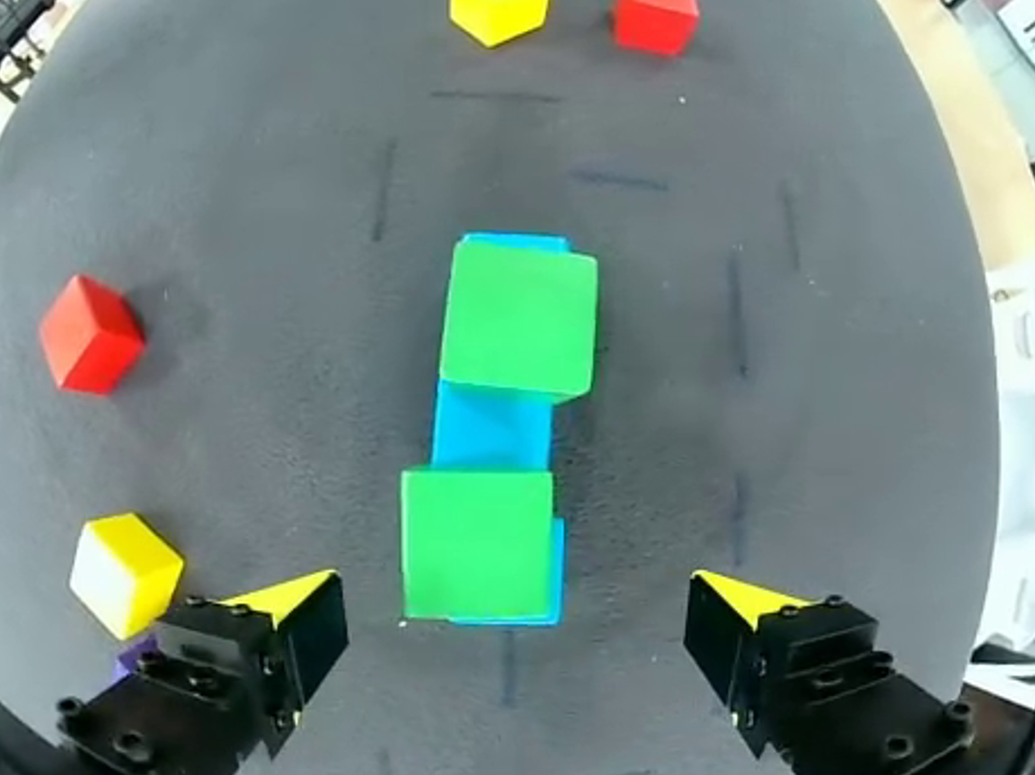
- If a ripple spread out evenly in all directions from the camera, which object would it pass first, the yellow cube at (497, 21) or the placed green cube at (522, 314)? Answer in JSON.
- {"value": "the placed green cube"}
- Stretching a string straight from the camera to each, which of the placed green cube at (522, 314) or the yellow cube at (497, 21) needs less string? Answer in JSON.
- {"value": "the placed green cube"}
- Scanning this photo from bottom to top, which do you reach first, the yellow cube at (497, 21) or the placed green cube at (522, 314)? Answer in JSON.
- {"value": "the placed green cube"}
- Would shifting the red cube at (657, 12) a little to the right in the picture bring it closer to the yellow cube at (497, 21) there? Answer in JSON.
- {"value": "no"}
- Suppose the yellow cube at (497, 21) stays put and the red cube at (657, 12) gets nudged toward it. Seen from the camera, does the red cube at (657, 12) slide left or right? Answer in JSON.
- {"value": "left"}
